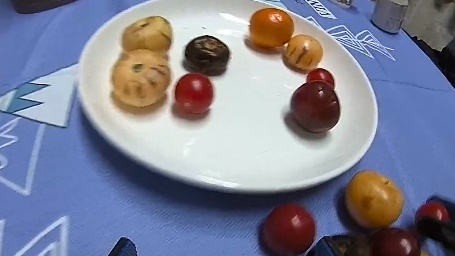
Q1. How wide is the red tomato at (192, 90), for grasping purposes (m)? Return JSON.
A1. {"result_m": 0.027}

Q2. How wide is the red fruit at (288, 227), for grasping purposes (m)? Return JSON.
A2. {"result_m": 0.031}

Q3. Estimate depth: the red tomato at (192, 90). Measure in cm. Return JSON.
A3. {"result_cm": 18.1}

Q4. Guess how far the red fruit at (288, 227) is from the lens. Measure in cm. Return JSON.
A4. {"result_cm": 14.3}

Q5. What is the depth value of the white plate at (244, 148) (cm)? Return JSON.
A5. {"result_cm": 19.4}

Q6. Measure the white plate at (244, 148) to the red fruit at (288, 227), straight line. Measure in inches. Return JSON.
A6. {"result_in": 2.9}

